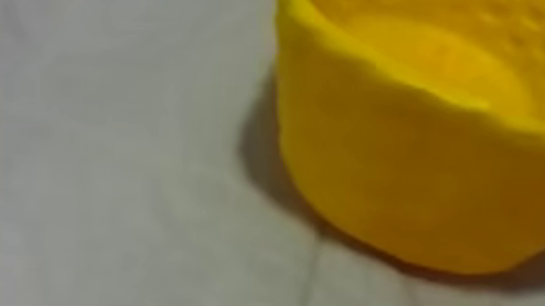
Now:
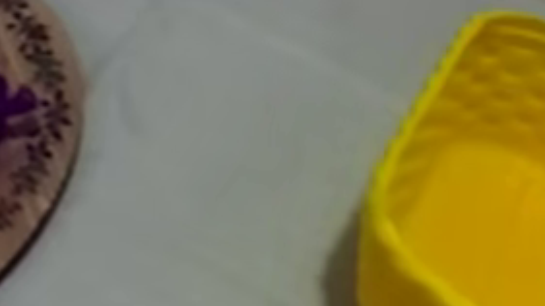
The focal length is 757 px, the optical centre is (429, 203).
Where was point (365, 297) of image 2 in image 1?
[289, 135]
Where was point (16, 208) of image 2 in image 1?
out of view
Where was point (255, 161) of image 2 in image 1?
[151, 48]
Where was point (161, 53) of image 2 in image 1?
out of view
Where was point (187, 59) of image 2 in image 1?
out of view
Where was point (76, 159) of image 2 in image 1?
out of view
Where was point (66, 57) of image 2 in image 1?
out of view
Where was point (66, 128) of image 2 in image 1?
out of view
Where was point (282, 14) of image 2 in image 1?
out of view
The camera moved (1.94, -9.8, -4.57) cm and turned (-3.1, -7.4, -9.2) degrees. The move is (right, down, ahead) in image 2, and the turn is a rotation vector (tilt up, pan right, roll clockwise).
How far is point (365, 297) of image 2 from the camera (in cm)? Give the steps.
In image 1: (289, 135)
Lens distortion: small
Corrected for the turn = (289, 135) rotated by (3.1, 7.4, 9.2) degrees = (403, 81)
Shift in y = 81 - 297 = -216 px
Pixels from centre = 81 - 203 = -122 px
Depth = (focal length * move down - pixels from centre * move ahead) / shift = (757 * (-9.8) - (-122) * (-4.57)) / (-216) = (-7418.6 - 557.54) / (-216) = -7976.14 / (-216) = 36.9 cm
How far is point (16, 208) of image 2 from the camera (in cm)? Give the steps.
In image 1: out of view, so can't triangulate
Depth by eye ≈ 35.1 cm
